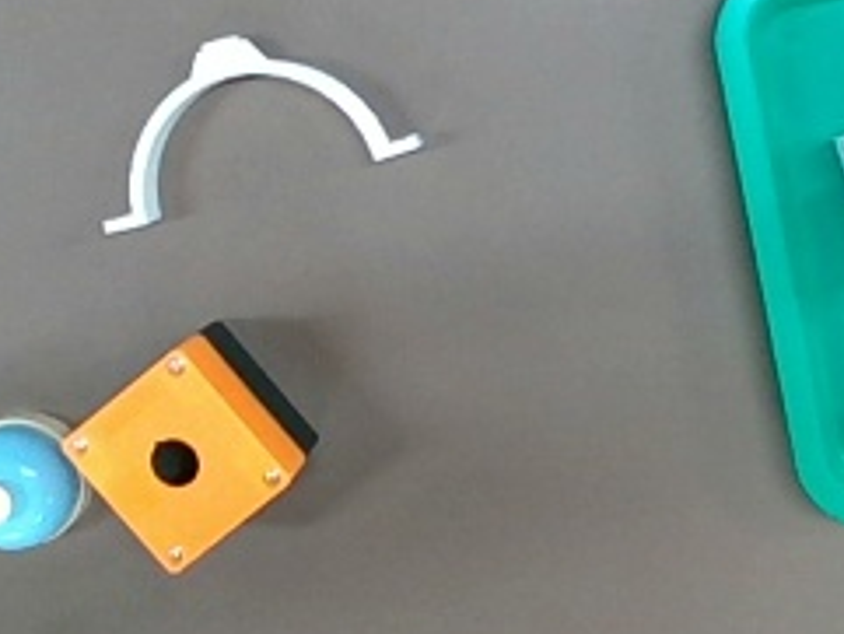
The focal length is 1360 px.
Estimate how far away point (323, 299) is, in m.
0.644
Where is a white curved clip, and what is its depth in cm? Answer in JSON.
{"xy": [229, 57], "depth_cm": 61.4}
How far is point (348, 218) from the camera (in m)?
0.638
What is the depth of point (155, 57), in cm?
62.9
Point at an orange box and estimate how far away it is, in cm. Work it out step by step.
Position in the image: (197, 443)
Edges: (117, 511), (271, 384)
Apparent size = sqrt((271 - 117)**2 + (511 - 384)**2) = 200 px
Physical size ~ 8.7 cm
Depth = focal length * physical size / apparent size = 1360 * 8.7 / 200 = 59.2 cm
